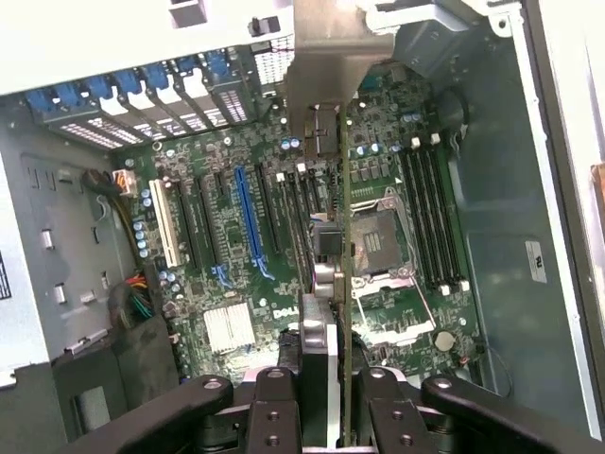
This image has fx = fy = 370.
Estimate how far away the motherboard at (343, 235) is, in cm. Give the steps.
Physical span ~ 30.3 cm
Edges: (160, 284), (454, 206)
Span in the image = sqrt((454 - 160)**2 + (284 - 206)**2) = 304 px
Depth = focal length * physical span / span in the image = 370 * 30.3 / 304 = 36.9 cm
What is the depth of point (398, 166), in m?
0.374
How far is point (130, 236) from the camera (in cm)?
36.7
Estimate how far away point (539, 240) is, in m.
0.252
